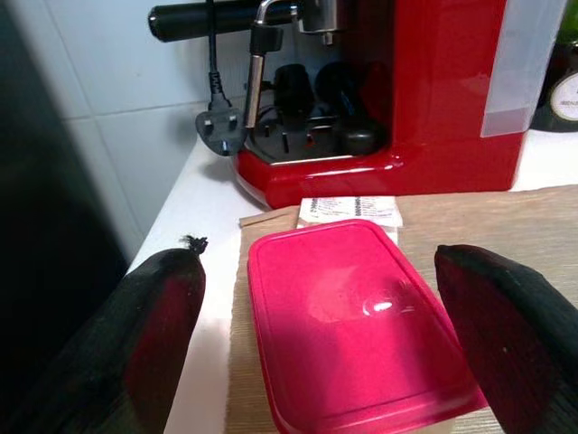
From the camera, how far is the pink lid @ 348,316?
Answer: The camera is 126 mm from the pink lid @ 348,316.
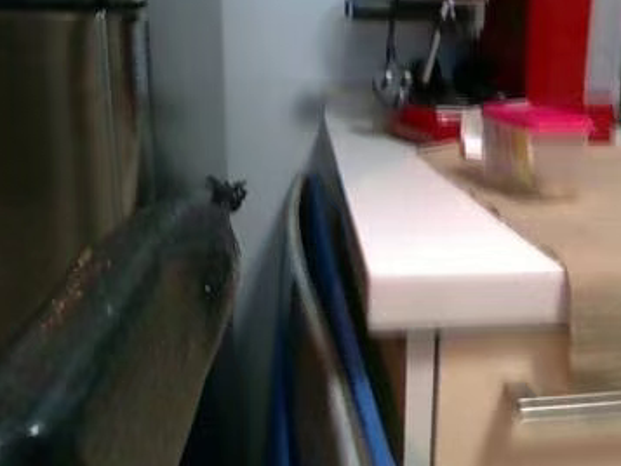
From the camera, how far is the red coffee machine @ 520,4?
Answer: The camera is 720 mm from the red coffee machine @ 520,4.
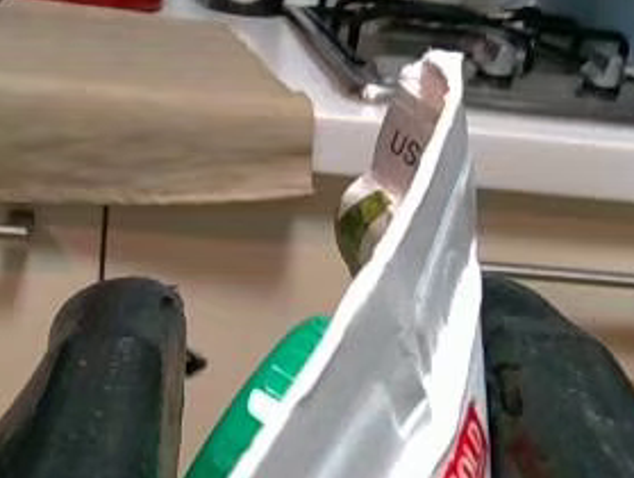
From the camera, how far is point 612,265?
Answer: The camera is 622 mm from point 612,265.
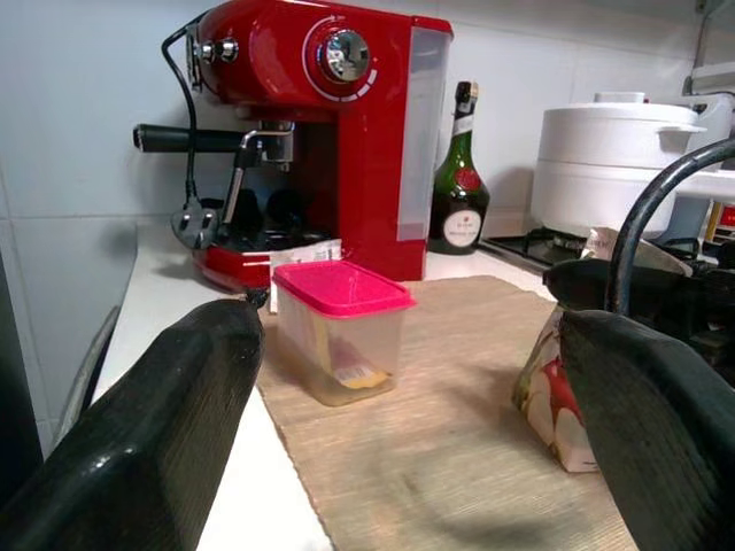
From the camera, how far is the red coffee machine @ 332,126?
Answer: The camera is 471 mm from the red coffee machine @ 332,126.
